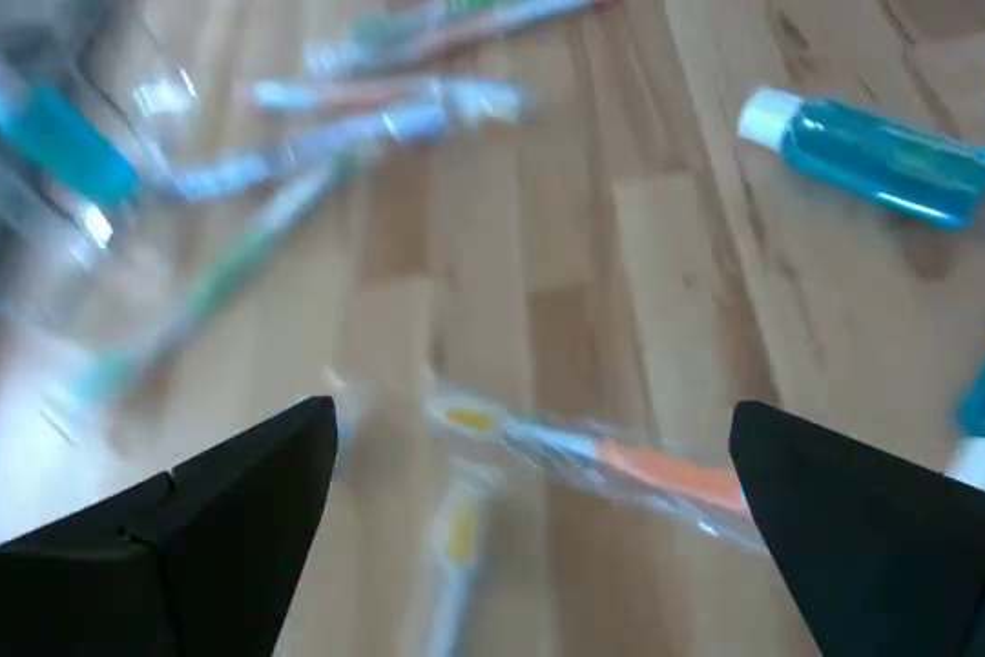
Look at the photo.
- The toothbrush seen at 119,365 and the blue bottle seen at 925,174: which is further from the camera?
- The toothbrush, it's more distant.
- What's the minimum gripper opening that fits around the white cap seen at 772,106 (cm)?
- It's about 2.0 cm across.
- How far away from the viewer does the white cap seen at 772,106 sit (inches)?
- Roughly 9.5 in.
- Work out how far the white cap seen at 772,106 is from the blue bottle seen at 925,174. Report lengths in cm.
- Roughly 6.2 cm in a straight line.
